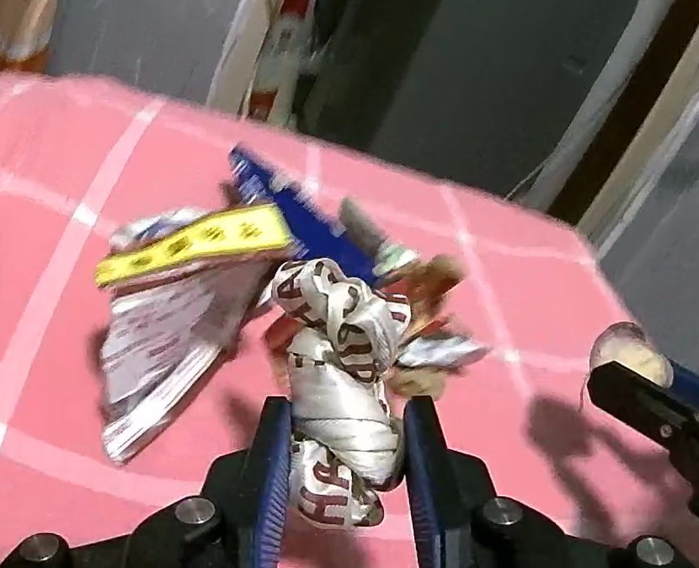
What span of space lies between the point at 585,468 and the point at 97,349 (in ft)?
0.679

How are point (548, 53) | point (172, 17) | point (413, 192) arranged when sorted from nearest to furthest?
point (413, 192) → point (172, 17) → point (548, 53)

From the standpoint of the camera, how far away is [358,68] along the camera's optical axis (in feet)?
3.992

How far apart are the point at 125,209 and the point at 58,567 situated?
0.171m

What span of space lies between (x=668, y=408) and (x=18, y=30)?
1.669 feet

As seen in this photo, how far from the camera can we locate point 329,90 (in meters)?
1.375

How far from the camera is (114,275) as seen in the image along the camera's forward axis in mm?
132

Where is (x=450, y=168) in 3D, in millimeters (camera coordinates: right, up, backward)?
(240, 273, -1194)

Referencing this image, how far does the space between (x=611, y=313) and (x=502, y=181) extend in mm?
999

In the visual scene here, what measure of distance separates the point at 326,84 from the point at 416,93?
0.459 meters

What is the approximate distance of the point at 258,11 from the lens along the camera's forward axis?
1.826 feet

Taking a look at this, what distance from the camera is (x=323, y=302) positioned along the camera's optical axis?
0.118 m

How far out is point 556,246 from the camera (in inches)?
14.45

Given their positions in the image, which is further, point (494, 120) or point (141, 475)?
point (494, 120)

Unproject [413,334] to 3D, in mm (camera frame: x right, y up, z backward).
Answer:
(28, -22, -228)

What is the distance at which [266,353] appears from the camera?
0.192 m

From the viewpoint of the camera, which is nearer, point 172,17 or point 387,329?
point 387,329

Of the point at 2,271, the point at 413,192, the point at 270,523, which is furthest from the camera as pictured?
the point at 413,192

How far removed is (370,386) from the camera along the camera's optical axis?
0.394ft

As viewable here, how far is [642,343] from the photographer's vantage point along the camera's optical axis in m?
0.198

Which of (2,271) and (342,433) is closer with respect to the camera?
(342,433)

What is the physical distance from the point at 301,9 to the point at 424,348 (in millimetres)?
1427

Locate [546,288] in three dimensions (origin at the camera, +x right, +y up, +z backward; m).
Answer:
(0.130, -0.003, -0.323)
